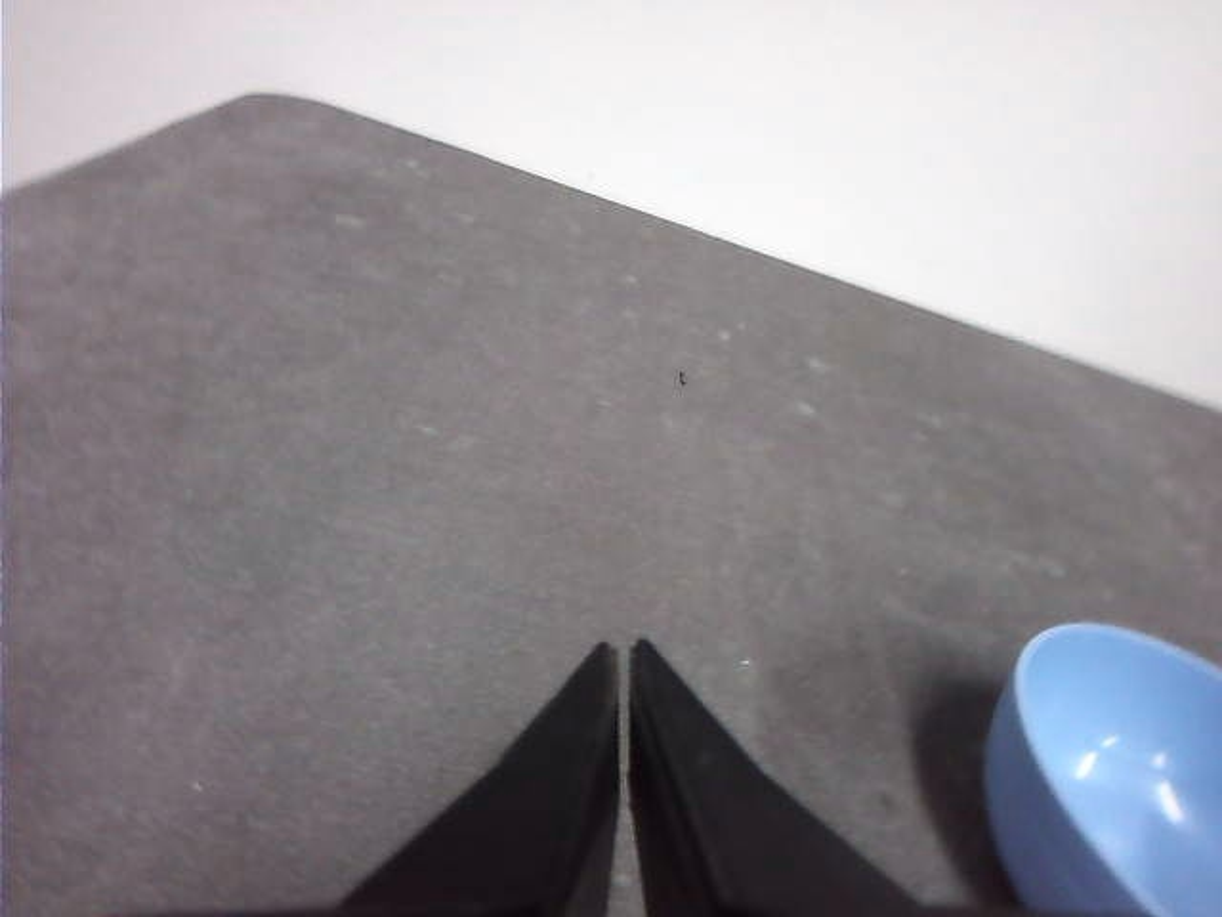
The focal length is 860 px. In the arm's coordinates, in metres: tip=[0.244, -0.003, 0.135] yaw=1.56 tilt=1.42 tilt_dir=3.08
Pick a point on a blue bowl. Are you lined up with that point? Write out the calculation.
Blue bowl: pixel (1112, 774)
Going straight down, the gripper lands: below the picture
Gap right in the picture ≈ 0.208 m
Gap up in the picture ≈ 0.117 m
Picture right, in the arm's axes = (cos(yaw), sin(yaw)) = (cos(1.56), sin(1.56)) = (0.011, 1.000)
Picture up, in the arm's axes = (-sin(yaw), cos(yaw)) = (-1.000, 0.011)
Move = gap right × picture right + gap up × picture up = 0.208 × (0.011, 1.000) + 0.117 × (-1.000, 0.011) = (-0.115, 0.209) m
New position = tip + move = (0.244, -0.003) + (-0.115, 0.209) = (0.129, 0.206) m
Length of the move = √((-0.115)² + 0.209²) = 0.239 m
Lined up (within 0.02 m)? 0.239 ≥ 0.02, so no
